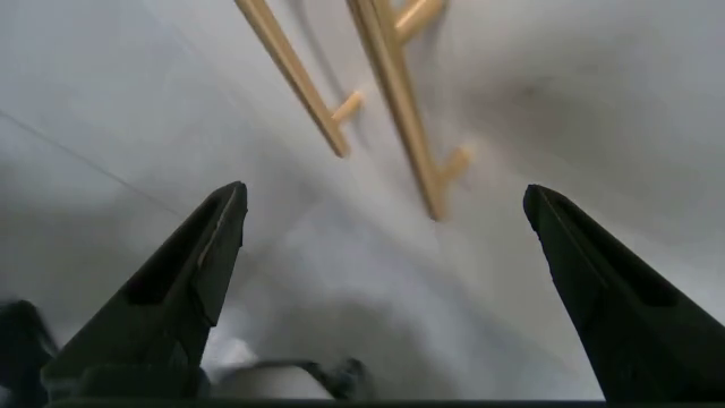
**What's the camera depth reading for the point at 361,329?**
75.8 cm

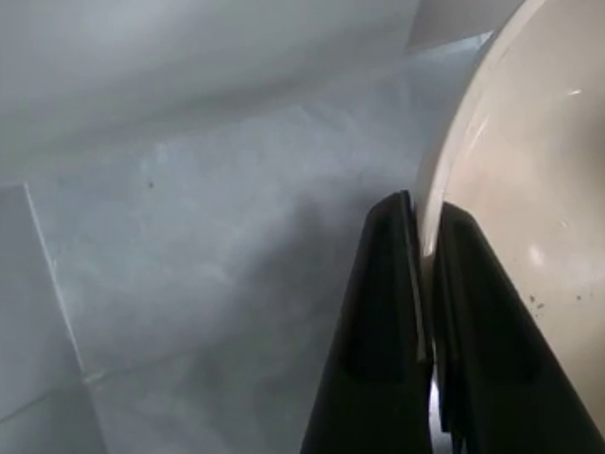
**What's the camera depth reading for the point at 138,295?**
65.1 cm

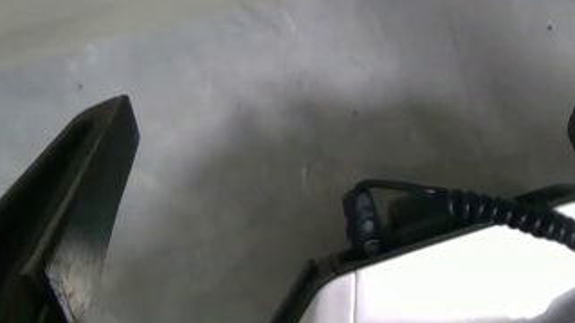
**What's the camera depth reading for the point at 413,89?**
65.0 cm

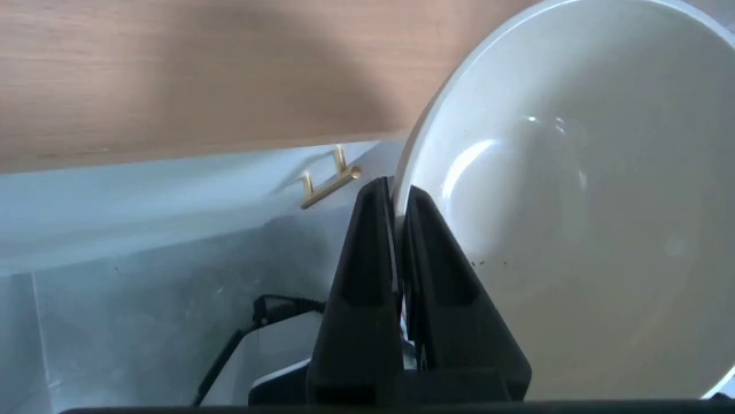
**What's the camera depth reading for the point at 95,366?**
74.6 cm

